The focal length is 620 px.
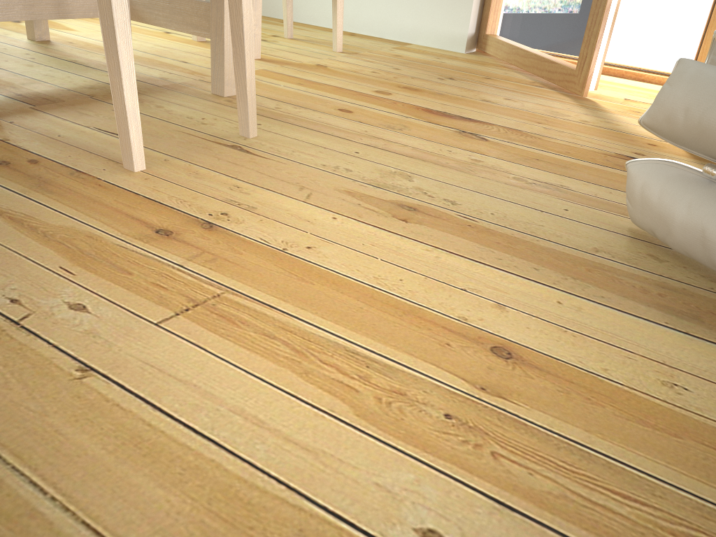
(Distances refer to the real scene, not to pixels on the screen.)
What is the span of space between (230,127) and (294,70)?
2.43 feet

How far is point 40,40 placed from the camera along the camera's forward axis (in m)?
2.15

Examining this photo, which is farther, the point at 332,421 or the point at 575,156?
the point at 575,156

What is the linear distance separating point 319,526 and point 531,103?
1.76 m

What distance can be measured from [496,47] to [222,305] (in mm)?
2304

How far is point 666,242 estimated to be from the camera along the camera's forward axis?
101cm

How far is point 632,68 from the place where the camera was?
2645 mm

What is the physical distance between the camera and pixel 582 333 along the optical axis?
79 cm

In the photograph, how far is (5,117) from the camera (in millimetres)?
1355

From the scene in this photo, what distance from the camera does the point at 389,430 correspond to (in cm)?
60

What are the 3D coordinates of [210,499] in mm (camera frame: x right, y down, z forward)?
(-122, 205, 510)

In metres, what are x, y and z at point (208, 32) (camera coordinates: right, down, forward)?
(-0.40, -0.59, 1.68)

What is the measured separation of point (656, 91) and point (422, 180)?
5.41 feet

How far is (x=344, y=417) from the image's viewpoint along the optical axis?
612mm

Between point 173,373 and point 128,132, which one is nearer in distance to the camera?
point 173,373

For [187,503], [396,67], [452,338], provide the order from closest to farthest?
[187,503] < [452,338] < [396,67]

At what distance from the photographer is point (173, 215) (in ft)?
3.26

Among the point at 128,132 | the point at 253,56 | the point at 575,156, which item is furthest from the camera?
the point at 575,156

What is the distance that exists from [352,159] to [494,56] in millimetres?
1769

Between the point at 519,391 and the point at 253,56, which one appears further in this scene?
the point at 253,56

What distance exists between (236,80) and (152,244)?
58 cm

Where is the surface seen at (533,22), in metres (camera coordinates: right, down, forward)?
(0.69, -0.90, 2.44)

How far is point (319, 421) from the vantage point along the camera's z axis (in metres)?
0.60
